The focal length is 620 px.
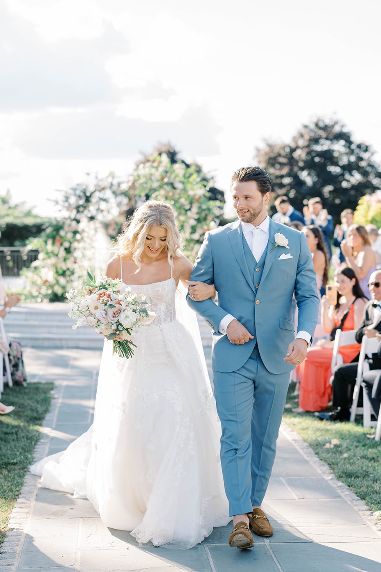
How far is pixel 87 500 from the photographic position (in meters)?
4.39

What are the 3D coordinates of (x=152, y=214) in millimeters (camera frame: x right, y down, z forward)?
(-247, -463, 4057)

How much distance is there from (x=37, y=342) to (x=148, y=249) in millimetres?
8204

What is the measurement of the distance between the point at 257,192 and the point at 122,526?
219 centimetres

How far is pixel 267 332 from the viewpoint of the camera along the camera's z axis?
3.64m

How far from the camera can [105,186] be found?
13.7 meters

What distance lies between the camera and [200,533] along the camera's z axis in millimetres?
3652

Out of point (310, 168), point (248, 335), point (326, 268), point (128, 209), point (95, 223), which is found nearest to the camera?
point (248, 335)

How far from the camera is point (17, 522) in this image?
3.94 metres

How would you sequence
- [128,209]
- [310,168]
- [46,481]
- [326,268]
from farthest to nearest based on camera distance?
[310,168] → [128,209] → [326,268] → [46,481]

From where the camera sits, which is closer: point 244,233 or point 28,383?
point 244,233

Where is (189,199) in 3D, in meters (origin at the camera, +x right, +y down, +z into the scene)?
(-0.01, -1.86, 13.56)

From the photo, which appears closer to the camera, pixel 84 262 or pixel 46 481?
pixel 46 481

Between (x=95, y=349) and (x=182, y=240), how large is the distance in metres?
7.39

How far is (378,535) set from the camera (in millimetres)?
3791

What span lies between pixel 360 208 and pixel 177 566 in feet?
46.7

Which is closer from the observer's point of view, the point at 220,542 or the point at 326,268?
the point at 220,542

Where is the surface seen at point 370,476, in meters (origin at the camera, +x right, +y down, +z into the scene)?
(1.39, 1.47, 4.82)

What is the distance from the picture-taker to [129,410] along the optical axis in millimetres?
3954

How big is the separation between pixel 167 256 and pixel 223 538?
6.02 ft

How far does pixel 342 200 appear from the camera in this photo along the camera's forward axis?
36552mm

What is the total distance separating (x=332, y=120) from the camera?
3724cm

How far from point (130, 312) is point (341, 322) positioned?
397 centimetres
